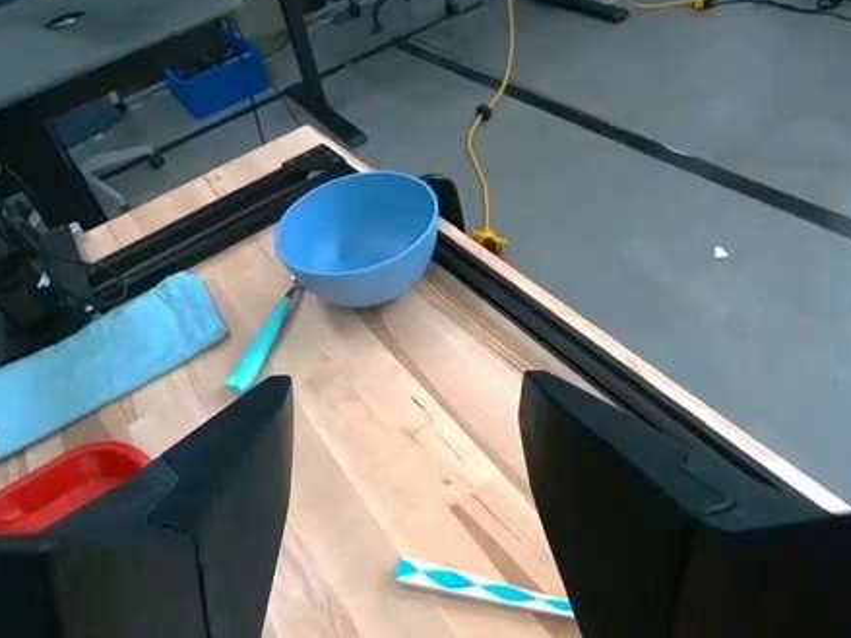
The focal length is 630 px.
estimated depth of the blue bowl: 63.2cm.
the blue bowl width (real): 14.7cm.
